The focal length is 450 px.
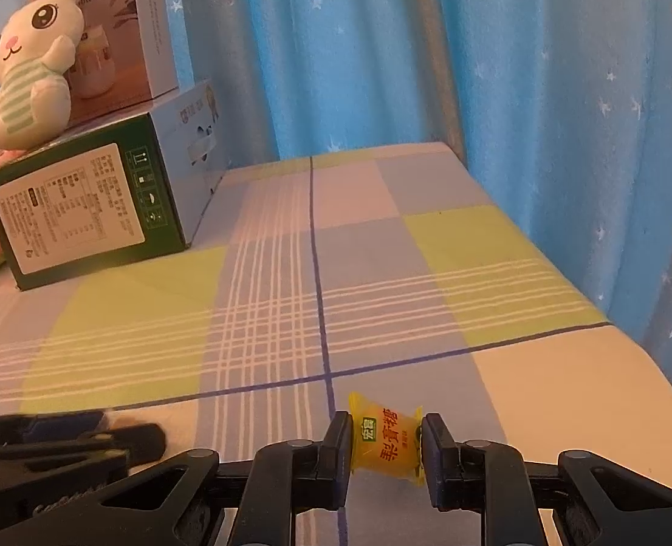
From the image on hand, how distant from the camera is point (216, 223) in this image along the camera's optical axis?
436 mm

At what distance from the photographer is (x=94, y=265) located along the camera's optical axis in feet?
1.275

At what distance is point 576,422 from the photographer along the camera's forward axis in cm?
18.3

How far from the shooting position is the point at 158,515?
6.2 cm

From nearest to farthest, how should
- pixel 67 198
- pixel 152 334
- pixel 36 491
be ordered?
pixel 36 491 → pixel 152 334 → pixel 67 198

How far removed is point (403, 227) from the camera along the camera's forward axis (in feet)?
1.205

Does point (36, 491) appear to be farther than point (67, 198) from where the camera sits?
No

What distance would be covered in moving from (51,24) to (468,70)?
0.505 metres

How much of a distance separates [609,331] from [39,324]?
16.97 inches

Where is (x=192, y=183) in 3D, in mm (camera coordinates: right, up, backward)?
(-142, 89, -430)

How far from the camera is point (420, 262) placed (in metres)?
0.319

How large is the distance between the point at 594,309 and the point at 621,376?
0.060 meters

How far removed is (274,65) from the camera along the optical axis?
60.3 centimetres

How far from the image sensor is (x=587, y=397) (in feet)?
0.634

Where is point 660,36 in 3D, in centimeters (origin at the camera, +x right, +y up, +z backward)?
(41.7, 33.4, -43.4)

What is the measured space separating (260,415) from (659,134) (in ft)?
2.104

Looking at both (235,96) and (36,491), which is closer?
(36,491)

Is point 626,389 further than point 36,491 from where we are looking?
Yes

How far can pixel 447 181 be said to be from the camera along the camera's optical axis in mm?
446

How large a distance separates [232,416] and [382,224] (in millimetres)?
213

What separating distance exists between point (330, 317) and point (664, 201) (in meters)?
0.615

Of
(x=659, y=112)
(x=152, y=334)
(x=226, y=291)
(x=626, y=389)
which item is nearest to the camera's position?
(x=626, y=389)

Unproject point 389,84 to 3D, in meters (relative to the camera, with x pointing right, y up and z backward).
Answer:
(0.070, 0.271, -0.611)
